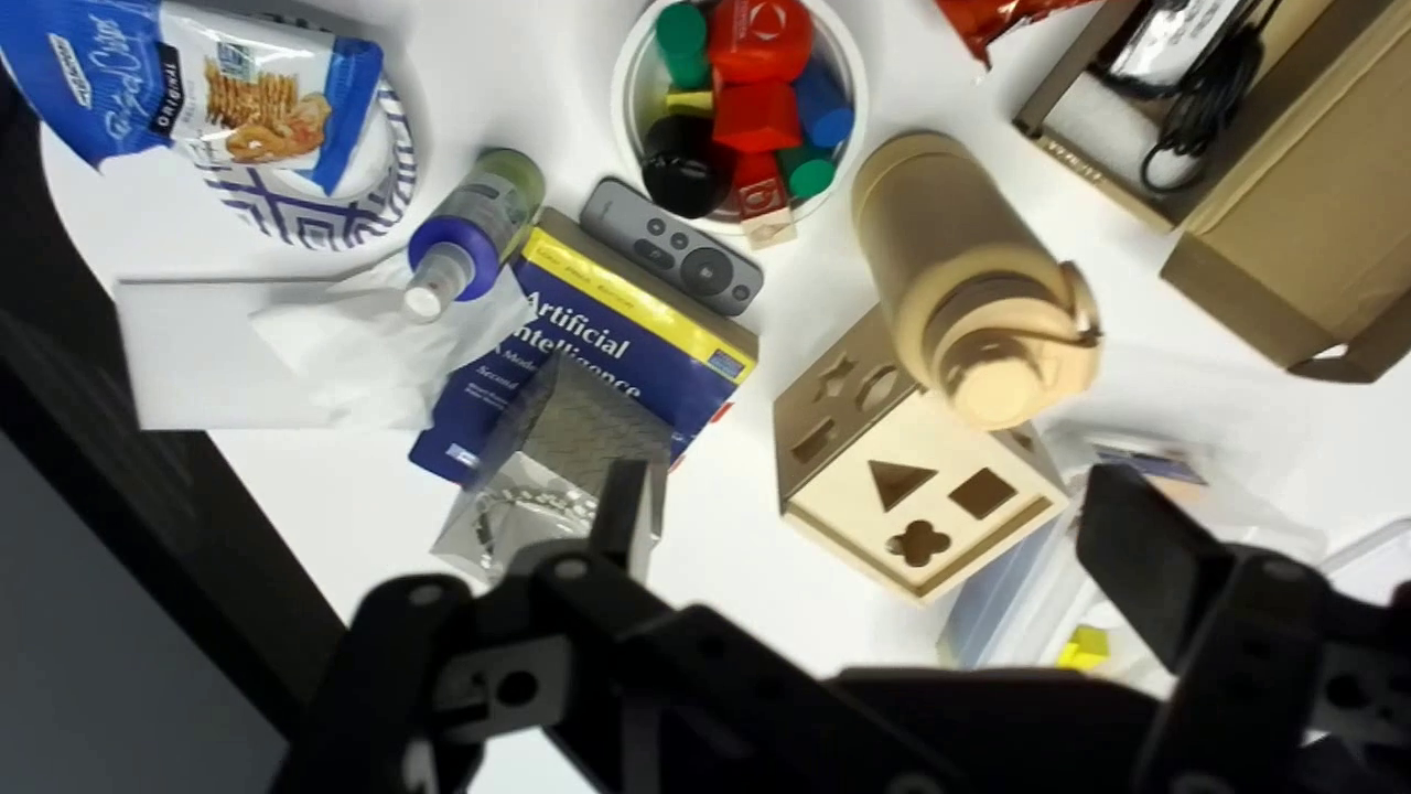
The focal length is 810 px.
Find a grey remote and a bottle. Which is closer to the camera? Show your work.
Grey remote: at (674, 251), depth ≈ 58.4 cm
Bottle: at (472, 233), depth ≈ 44.4 cm
Depths: 44.4 < 58.4
Closer: bottle
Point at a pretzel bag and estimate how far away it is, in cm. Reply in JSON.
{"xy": [144, 73], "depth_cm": 47.0}
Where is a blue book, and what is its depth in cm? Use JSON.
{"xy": [648, 340], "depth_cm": 58.5}
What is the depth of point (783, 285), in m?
0.60
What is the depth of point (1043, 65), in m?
0.51
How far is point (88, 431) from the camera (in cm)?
174.0
